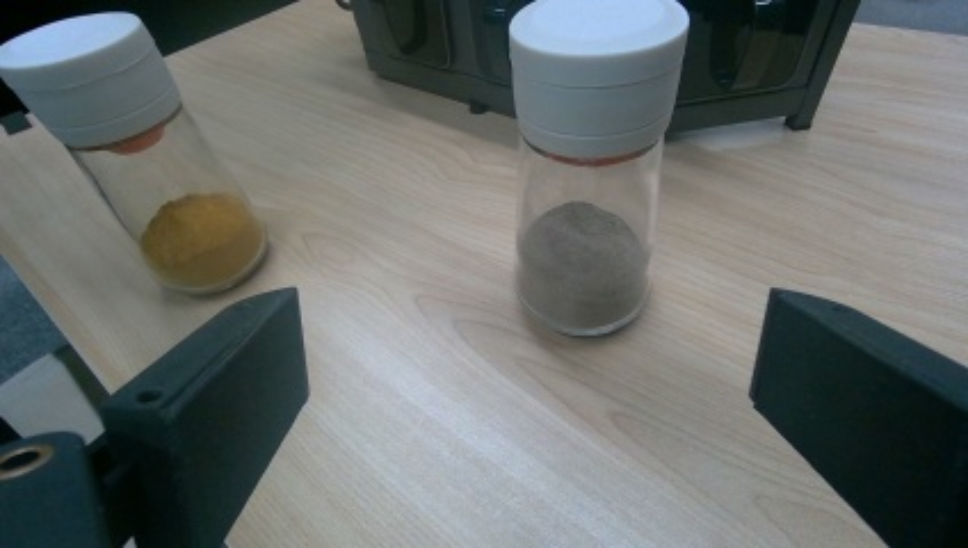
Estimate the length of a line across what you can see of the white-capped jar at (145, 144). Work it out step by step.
True span ~ 5.1 cm
Edges: (97, 182), (187, 112)
Apparent span = sqrt((187 - 97)**2 + (182 - 112)**2) = 114 px
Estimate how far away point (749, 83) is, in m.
0.294
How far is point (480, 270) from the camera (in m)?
0.272
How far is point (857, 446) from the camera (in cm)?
7.4
